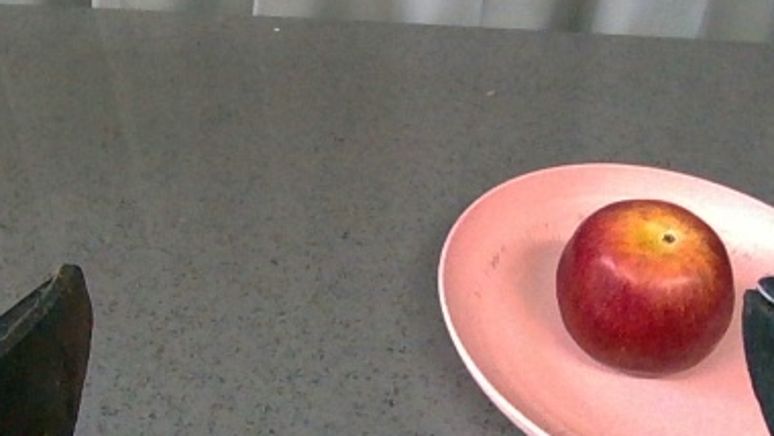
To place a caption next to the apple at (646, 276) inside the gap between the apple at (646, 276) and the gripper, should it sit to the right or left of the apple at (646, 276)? left
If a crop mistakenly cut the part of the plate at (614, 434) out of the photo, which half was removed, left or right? right
